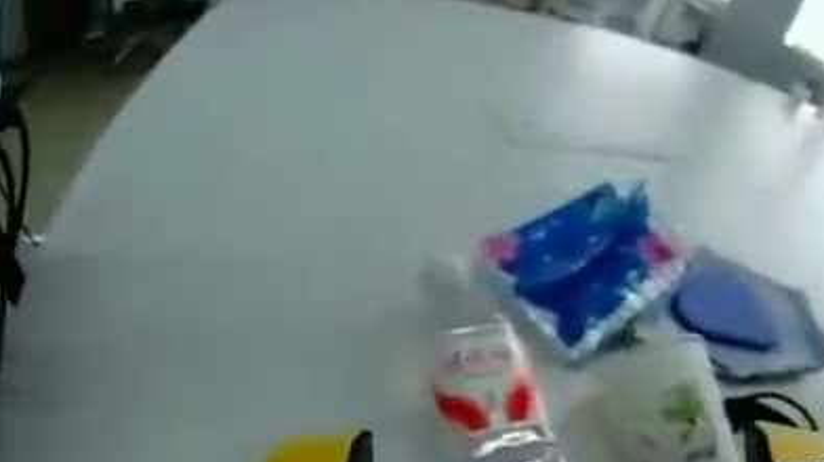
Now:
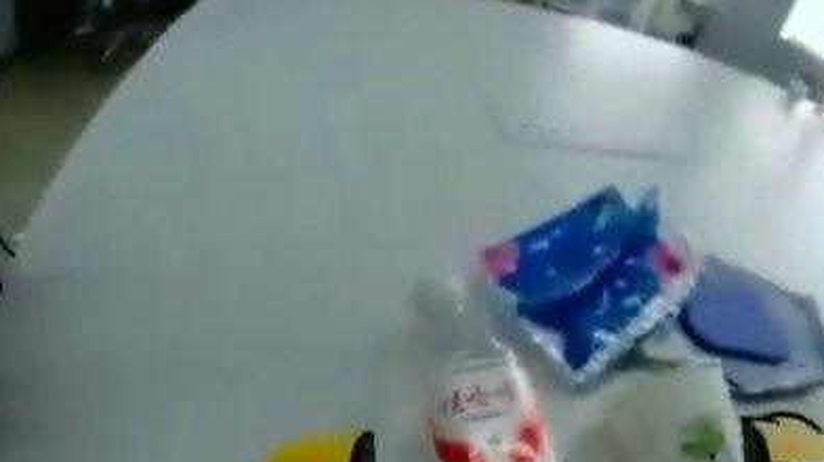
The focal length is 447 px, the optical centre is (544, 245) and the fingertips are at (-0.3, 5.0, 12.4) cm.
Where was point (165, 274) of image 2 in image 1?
[184, 260]
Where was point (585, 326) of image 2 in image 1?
[579, 307]
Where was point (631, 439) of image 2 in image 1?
[621, 412]
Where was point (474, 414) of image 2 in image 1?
[472, 372]
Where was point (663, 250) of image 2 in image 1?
[654, 240]
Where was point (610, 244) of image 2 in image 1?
[603, 234]
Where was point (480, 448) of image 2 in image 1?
[477, 402]
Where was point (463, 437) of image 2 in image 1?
[462, 392]
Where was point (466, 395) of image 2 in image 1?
[466, 355]
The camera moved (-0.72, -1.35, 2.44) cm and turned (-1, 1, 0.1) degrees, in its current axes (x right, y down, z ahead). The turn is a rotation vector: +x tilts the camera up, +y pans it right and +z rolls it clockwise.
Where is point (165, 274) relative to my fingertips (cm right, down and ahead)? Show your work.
Match in image 1: (184, 260)
Lens distortion: too large to triangulate
Depth: about 20.2 cm
Right of the camera: about -23.6 cm
Down from the camera: about 1.8 cm
From the fingertips = (right, down, depth) - fingertips = (-23.6, 1.8, 20.2) - (-0.3, 5.0, 12.4) = (-23.3, -3.2, 7.8) cm
Between the fingers? no
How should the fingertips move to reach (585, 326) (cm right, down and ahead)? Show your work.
Match in image 1: (579, 307)
Lens distortion: small
With the camera's turn undone = (579, 307) rotated by (1, -1, -0.1) degrees = (571, 299)
Shift in y = 299 - 326 = -27 px
Pixels from centre = 299 - 245 = 54 px
Depth = (focal length * move down - pixels from centre * move ahead) / shift = (447 * (-1.35) - 54 * 2.44) / (-27) = (-603.45 - 131.76) / (-27) = -735.21 / (-27) = 27.2 cm
Right of the camera = (x - centre x) * depth / focal length = (585 - 544) * 27.2 / 447 = 2.5 cm
Down from the camera = (y - centre y) * depth / focal length = (326 - 245) * 27.2 / 447 = 4.9 cm
From the fingertips = (right, down, depth) - fingertips = (2.5, 4.9, 27.2) - (-0.3, 5.0, 12.4) = (2.8, -0.1, 14.8) cm
Between the fingers? no
